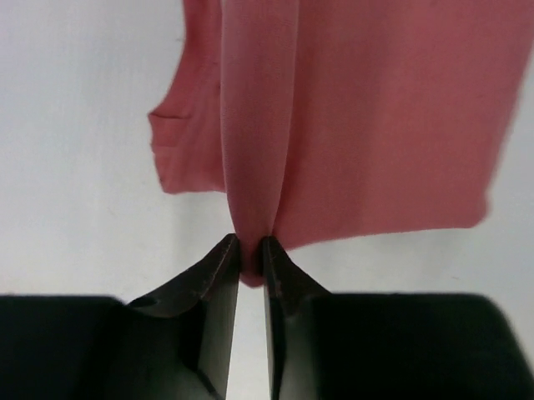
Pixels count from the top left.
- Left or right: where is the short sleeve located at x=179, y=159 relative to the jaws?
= left
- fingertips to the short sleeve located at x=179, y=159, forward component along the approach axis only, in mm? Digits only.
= 75
